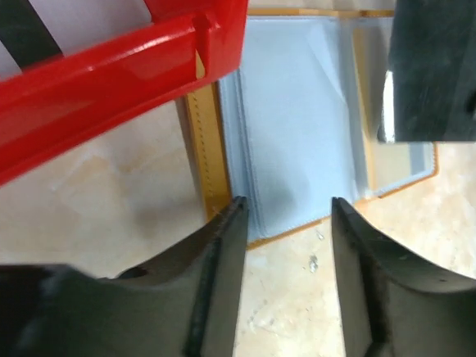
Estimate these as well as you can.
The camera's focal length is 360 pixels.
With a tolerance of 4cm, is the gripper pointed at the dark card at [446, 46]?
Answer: No.
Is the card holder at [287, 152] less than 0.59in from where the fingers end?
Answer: No.
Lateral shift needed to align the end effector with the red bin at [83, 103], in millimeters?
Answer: 53mm to the left.
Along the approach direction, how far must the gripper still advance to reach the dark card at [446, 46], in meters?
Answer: 0.059m.
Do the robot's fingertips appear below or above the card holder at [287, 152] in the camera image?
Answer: Below.
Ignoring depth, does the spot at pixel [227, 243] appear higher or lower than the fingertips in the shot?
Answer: Lower.
